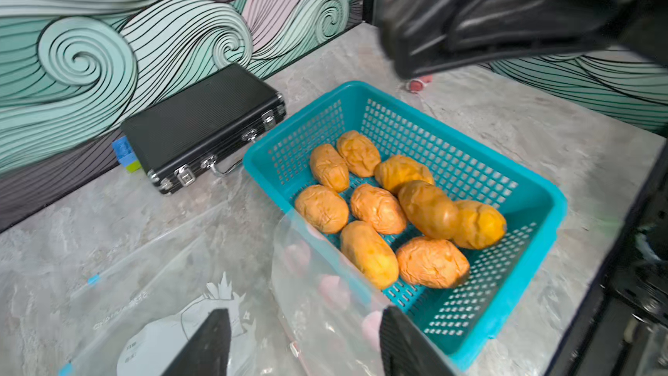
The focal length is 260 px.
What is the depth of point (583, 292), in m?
0.336
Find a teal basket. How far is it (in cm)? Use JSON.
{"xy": [461, 315], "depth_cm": 27.3}
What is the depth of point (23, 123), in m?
0.468
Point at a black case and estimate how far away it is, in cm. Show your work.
Location: (210, 119)
Edge pixels: (140, 162), (276, 91)
Apparent span = sqrt((276 - 140)**2 + (162 - 91)**2) = 153 px
Real span ~ 29.4 cm
Depth = focal length * real span / apparent span = 260 * 29.4 / 153 = 50.0 cm
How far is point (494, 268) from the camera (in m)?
0.298
